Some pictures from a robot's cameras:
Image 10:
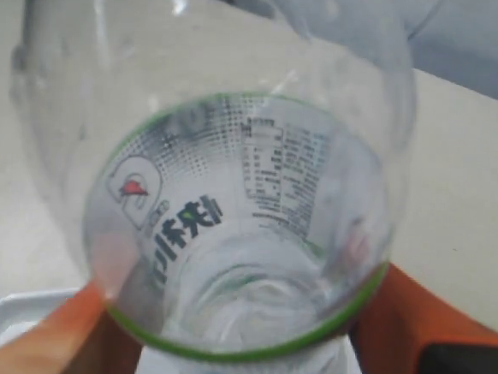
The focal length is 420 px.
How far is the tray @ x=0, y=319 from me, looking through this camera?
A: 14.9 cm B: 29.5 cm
B: 29.5 cm

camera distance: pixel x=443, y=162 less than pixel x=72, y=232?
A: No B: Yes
A: No

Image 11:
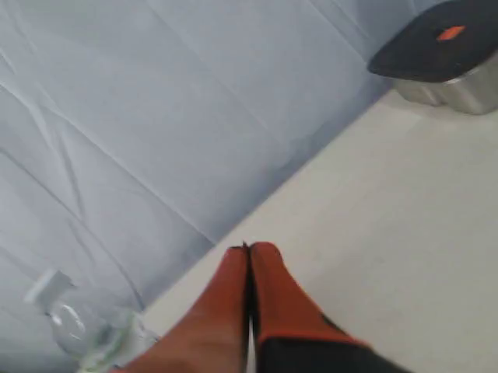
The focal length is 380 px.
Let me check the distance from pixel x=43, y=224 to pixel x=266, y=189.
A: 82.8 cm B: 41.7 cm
B: 41.7 cm

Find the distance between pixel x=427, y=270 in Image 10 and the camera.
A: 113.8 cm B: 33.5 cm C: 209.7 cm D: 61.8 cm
B: 33.5 cm

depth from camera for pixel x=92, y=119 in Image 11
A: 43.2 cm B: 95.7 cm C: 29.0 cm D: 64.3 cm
D: 64.3 cm

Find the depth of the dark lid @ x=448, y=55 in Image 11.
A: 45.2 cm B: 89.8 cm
A: 45.2 cm

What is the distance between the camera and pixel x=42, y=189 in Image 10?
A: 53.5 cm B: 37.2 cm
B: 37.2 cm

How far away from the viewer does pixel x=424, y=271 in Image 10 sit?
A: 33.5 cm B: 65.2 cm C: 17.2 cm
A: 33.5 cm

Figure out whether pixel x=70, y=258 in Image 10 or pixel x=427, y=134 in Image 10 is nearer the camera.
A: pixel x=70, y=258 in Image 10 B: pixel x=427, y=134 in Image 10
A: pixel x=70, y=258 in Image 10

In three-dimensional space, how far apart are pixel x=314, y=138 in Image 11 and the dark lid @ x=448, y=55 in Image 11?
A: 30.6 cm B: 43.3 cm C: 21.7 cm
A: 30.6 cm

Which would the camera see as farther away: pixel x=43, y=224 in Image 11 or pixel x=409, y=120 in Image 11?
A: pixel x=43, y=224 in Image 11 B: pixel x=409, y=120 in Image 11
A: pixel x=43, y=224 in Image 11

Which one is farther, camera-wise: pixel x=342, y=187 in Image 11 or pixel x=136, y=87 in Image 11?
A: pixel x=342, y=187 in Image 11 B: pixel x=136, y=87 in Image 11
B: pixel x=136, y=87 in Image 11

